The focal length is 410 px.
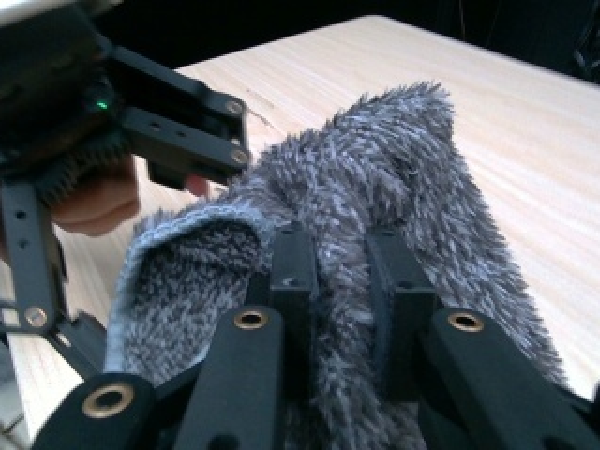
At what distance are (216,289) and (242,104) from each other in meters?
0.098

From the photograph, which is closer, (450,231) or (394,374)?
(394,374)

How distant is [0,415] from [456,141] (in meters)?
0.449

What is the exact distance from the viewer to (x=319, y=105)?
44.8 centimetres

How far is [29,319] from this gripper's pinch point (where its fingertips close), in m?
0.094

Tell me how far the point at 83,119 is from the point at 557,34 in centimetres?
178.9

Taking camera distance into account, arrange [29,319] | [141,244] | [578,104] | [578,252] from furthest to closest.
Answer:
[578,104] → [578,252] → [29,319] → [141,244]

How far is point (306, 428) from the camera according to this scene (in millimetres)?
80

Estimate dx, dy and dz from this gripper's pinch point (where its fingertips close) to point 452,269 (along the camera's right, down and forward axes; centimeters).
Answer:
(3.5, 0.4, 0.0)

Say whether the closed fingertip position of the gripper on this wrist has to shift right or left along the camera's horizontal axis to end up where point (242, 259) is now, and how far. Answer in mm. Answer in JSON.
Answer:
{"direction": "left", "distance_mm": 21}

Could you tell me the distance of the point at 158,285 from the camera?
107 millimetres

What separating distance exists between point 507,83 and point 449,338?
1.629 ft

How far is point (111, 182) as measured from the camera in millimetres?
180

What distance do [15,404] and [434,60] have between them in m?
0.575

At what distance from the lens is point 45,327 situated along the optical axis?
12.4 cm

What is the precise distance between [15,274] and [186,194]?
218 mm

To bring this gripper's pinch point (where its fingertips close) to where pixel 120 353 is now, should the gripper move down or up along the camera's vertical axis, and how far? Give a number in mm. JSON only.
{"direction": "down", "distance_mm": 23}

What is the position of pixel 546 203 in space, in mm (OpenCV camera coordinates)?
(192, -17, 319)

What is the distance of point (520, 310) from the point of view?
0.369ft

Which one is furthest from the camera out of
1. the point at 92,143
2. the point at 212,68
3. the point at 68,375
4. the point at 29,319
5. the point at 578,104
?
the point at 212,68

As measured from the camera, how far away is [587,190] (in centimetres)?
32.9

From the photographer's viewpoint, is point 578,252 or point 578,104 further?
point 578,104

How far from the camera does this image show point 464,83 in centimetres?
47.8

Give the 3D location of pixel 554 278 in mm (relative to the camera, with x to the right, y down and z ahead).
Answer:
(164, 35, 265)

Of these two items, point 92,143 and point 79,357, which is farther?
point 92,143

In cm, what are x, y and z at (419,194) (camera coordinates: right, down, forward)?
(3.2, -0.8, 10.9)

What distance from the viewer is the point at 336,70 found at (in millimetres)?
516
